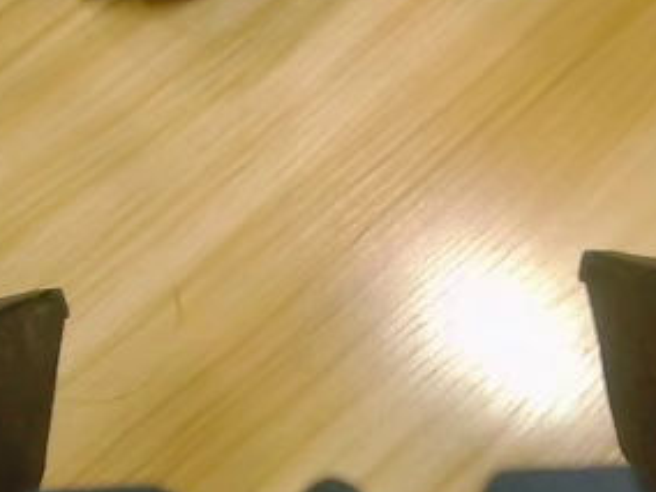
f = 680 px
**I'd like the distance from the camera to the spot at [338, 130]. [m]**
0.26 m.

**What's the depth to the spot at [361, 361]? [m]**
It's roughly 0.24 m from the lens.

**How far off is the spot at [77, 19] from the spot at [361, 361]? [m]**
0.16 m or so.

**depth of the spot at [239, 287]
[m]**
It's roughly 0.24 m from the lens.

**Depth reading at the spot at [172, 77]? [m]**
0.26 m or so.

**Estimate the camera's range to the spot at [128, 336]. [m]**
Its depth is about 0.23 m.

